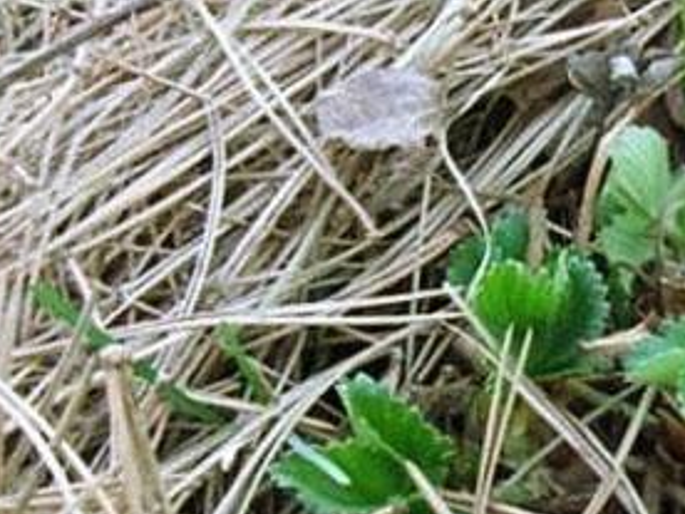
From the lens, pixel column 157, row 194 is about fifty-three centimetres away.
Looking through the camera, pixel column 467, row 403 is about forty-nine centimetres away.
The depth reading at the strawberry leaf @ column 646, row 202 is fifty centimetres.
